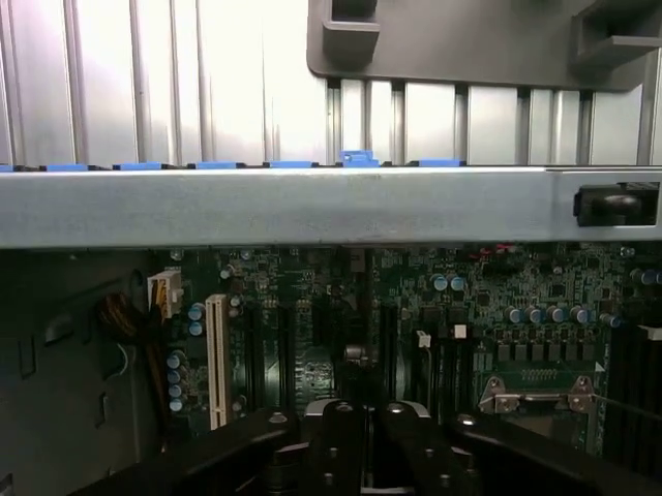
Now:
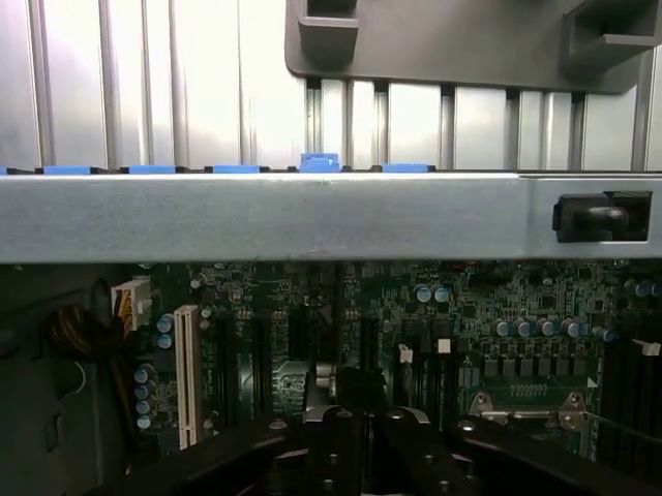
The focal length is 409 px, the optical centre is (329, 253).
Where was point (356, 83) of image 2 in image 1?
[374, 82]
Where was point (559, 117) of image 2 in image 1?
[567, 114]
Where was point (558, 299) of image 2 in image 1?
[567, 287]
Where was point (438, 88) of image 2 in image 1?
[452, 87]
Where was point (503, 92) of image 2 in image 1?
[514, 91]
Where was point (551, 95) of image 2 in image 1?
[561, 93]
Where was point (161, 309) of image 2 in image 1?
[192, 298]
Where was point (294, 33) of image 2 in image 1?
[316, 36]
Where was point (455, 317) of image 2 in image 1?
[470, 305]
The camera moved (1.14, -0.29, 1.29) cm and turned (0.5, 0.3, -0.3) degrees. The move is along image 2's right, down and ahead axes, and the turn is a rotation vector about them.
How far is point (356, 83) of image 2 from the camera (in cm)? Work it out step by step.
Match in image 1: (374, 82)
Lens distortion: small
Without the rotation = (374, 82) rotated by (-0.5, -0.3, 0.3) degrees = (373, 87)
Shift in x = 373 − 356 = 17 px
Pixels from centre = 373 − 329 = 44 px
Depth = (focal length × move right − pixels from centre × move ahead) / shift = (409 × 1.14 − 44 × 1.29) / 17 = (466.26 − 56.76) / 17 = 409.5 / 17 = 24.1 cm
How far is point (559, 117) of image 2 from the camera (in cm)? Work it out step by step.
Match in image 1: (567, 114)
Lens distortion: small
Without the rotation = (567, 114) rotated by (-0.5, -0.3, 0.3) degrees = (564, 120)
Shift in x = 564 − 559 = 5 px, too small to triangulate
Depth ≈ 24.3 cm
